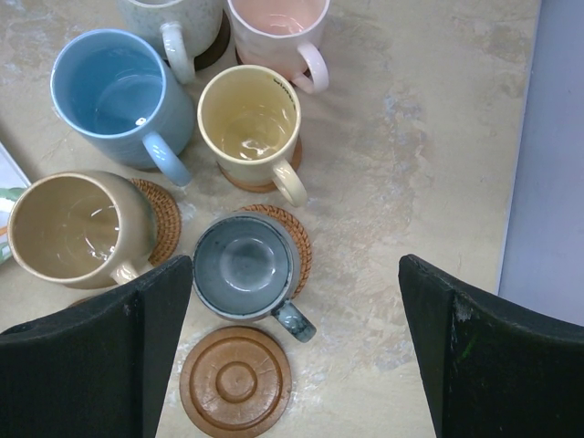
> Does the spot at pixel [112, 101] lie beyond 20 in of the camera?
No
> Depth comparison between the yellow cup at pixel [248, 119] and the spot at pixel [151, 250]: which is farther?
The yellow cup at pixel [248, 119]
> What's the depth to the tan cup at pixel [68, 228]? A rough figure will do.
13 in
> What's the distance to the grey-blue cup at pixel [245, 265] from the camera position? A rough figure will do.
14 in
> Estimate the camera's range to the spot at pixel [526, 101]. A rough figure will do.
18 in
